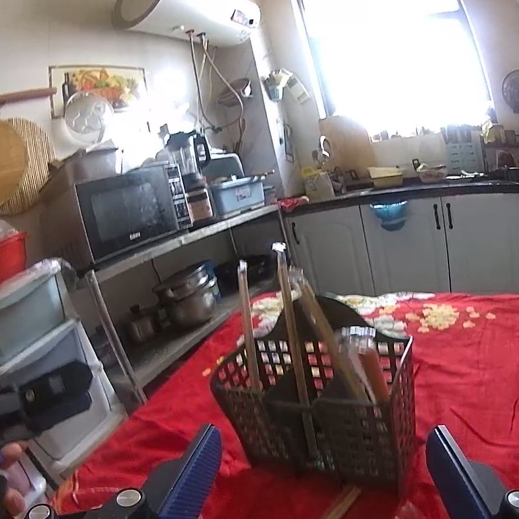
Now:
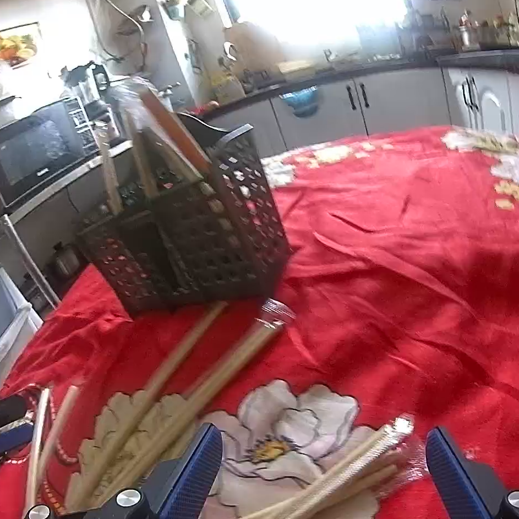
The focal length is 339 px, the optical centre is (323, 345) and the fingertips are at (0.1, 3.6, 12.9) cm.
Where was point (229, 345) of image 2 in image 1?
out of view
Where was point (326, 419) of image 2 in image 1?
out of view
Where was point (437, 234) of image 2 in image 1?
out of view
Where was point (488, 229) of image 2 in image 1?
out of view
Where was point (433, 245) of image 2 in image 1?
out of view
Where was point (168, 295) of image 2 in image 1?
[300, 463]
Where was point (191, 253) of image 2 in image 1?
[340, 446]
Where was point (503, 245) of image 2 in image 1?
out of view
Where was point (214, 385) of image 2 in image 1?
out of view
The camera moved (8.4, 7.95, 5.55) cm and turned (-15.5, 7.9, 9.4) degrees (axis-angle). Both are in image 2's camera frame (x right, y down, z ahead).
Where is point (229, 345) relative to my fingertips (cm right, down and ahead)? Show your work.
Match in image 1: out of view, so can't triangulate
Depth by eye ≈ 22.4 cm
Right of the camera ≈ -6.4 cm
Down from the camera ≈ 0.1 cm
Offset = (right, down, depth) - fingertips = (-6.4, 0.1, 22.4) - (0.1, 3.6, 12.9) = (-6.5, -3.5, 9.5) cm
Is that point where the fingertips would close? no
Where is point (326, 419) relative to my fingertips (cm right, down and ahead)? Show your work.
Match in image 1: out of view, so can't triangulate
Depth by eye ≈ 16.7 cm
Right of the camera = (x - centre x) × depth / focal length = (326 - 323) × 16.7 / 339 = 0.1 cm
Down from the camera = (y - centre y) × depth / focal length = (419 - 345) × 16.7 / 339 = 3.6 cm
Offset = (right, down, depth) - fingertips = (0.1, 3.6, 16.7) - (0.1, 3.6, 12.9) = (0.0, 0.0, 3.8) cm
Is that point where the fingertips would close? no
